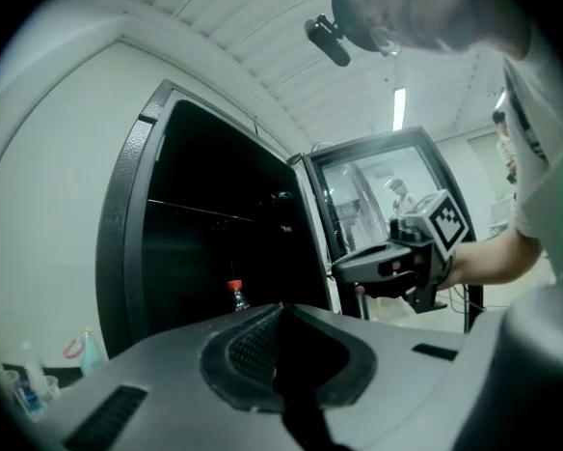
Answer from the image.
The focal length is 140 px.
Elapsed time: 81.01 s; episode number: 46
Prompt: How far into the scene is the spot at pixel x=312, y=234, counting from the camera?
Response: 0.4 meters.

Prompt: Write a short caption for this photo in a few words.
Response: Gripper camera facing an open black cabinet

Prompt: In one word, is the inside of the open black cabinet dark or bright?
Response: Dark

Prompt: Camera-wise, the spot at pixel x=368, y=123 or the spot at pixel x=310, y=234, which is closer?
Response: The spot at pixel x=310, y=234.

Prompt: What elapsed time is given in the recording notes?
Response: The elapsed time given is 81.01 s.

Prompt: Is the spot at pixel x=377, y=174 located more distant from the camera compared to the spot at pixel x=304, y=122? (yes/no)
Response: No.

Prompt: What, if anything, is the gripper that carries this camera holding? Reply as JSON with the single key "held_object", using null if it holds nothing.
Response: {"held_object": null}

Prompt: Which is the more distant of the spot at pixel x=315, y=103 and the door at x=332, y=229?
Response: The spot at pixel x=315, y=103.

